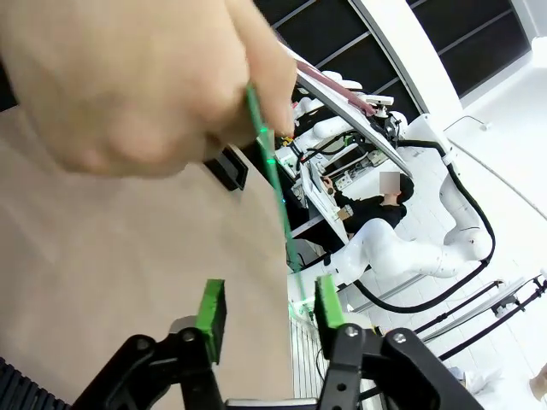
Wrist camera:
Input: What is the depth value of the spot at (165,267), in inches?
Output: 15.5 in
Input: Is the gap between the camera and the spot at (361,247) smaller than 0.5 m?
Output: nope
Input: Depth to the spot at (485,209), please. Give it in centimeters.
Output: 280.2 cm
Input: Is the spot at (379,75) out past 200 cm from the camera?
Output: yep
